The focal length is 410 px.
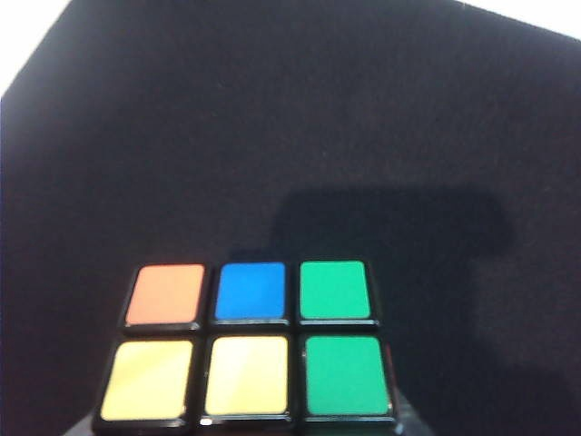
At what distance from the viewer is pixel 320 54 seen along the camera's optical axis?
0.574 ft

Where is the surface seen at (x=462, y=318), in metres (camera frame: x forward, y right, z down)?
(0.141, 0.057, 0.035)

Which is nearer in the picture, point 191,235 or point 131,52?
point 191,235

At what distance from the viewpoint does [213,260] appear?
0.536ft

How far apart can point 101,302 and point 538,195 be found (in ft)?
0.563

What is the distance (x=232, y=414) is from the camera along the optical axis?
0.252ft

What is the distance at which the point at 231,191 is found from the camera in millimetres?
169

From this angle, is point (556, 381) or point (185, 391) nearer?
point (185, 391)

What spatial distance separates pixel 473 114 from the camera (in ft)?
0.512

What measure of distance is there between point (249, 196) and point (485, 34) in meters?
0.112

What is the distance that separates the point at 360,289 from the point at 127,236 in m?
0.117

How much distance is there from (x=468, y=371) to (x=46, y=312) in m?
0.166

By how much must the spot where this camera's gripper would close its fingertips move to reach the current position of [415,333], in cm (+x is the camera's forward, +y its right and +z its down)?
(4.7, 5.0, 0.3)

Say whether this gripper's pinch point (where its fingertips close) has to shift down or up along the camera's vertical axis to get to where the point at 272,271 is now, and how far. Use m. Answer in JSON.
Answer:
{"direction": "up", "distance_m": 0.024}

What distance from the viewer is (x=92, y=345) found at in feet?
0.545

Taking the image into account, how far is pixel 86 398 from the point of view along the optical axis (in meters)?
0.162

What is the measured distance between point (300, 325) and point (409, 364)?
70 millimetres

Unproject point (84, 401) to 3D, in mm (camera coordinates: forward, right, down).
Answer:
(161, -82, 72)

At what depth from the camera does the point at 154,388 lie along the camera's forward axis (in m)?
0.080

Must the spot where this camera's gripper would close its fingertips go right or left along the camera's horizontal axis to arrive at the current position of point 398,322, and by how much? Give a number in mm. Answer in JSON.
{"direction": "right", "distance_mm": 45}

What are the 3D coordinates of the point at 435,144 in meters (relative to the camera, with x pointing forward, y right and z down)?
(0.156, 0.053, -0.027)

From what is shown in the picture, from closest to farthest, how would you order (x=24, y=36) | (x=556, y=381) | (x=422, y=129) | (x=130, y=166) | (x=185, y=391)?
(x=185, y=391)
(x=556, y=381)
(x=422, y=129)
(x=130, y=166)
(x=24, y=36)

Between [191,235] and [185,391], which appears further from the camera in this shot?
[191,235]

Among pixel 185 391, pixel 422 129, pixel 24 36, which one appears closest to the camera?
pixel 185 391

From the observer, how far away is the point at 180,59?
7.42 inches

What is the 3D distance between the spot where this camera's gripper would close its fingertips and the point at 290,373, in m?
0.018

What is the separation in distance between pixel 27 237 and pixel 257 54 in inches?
5.11
